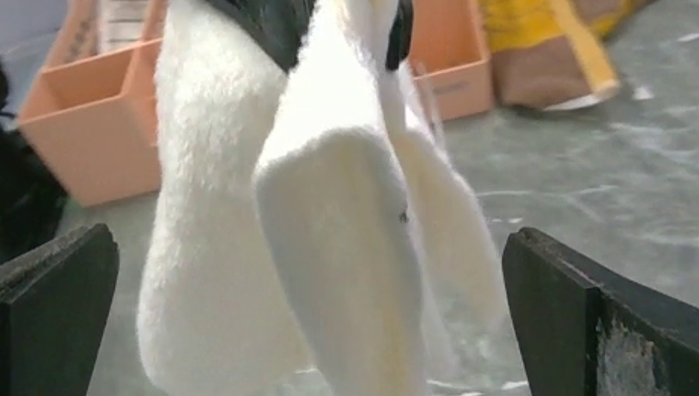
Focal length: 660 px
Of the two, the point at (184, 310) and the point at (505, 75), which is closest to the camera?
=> point at (184, 310)
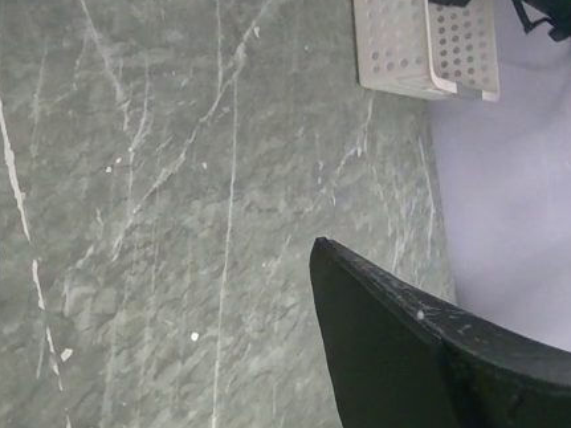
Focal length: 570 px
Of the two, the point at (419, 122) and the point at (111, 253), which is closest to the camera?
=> point at (111, 253)
